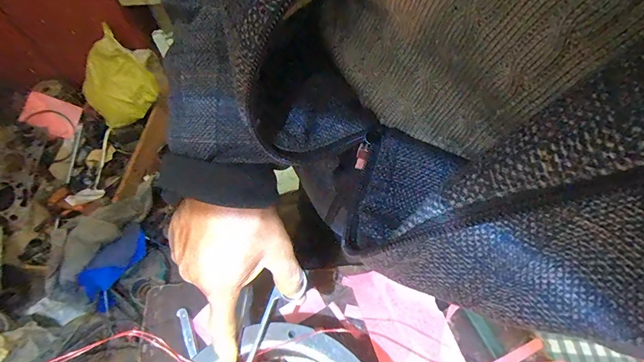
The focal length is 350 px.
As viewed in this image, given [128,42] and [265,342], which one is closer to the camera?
[265,342]

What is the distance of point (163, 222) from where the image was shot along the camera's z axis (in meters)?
1.150

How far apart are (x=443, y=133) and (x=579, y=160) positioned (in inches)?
5.87

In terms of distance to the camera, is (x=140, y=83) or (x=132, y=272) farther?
(x=140, y=83)

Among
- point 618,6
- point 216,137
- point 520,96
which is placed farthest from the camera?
point 216,137

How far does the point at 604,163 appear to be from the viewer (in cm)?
8.3

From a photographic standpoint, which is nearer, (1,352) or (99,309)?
(1,352)

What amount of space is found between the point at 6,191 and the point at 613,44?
6.147 ft

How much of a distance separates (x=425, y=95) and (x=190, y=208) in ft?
0.631

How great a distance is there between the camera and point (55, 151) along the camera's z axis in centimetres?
152.0

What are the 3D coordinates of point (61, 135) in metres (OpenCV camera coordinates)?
(-1.155, -0.201, 1.552)

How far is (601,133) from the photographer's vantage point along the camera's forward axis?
0.084 meters

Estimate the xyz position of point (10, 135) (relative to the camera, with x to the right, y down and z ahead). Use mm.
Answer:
(-1302, -190, 1462)

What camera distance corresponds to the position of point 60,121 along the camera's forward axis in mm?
1574

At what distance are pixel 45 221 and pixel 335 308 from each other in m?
1.399

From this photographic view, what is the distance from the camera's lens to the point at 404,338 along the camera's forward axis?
2.062 ft

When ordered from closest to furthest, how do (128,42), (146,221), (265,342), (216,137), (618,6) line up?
1. (618,6)
2. (216,137)
3. (265,342)
4. (146,221)
5. (128,42)

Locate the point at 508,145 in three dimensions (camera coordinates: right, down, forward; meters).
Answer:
(0.053, -0.010, 0.099)

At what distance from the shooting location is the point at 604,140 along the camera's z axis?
0.083 meters

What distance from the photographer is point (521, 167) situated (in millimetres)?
94

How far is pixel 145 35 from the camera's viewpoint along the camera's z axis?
4.569ft

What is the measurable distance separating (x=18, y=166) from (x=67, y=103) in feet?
1.132

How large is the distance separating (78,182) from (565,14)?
5.733 ft
